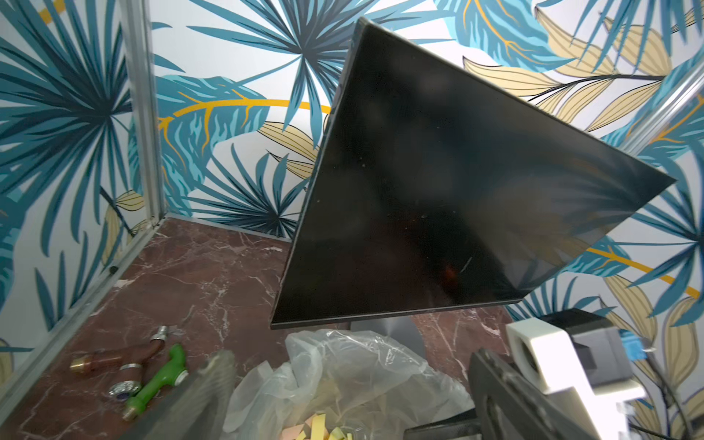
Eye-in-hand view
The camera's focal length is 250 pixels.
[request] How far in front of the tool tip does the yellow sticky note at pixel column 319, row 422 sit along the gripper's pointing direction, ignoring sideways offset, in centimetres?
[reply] approx. 13.5 centimetres
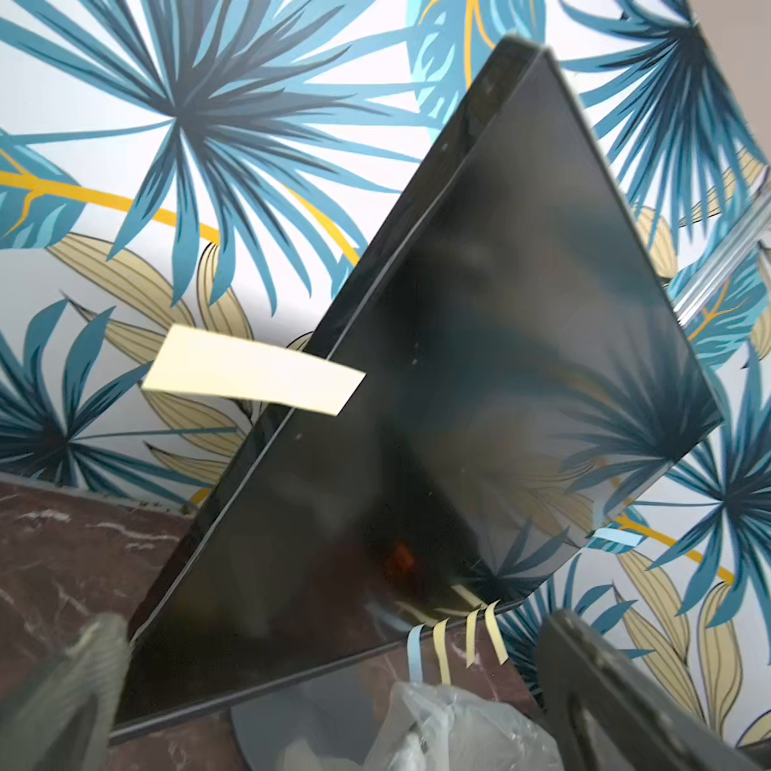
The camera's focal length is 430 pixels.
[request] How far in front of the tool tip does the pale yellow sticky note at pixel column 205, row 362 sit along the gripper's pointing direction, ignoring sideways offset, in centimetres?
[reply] approx. 4.2 centimetres
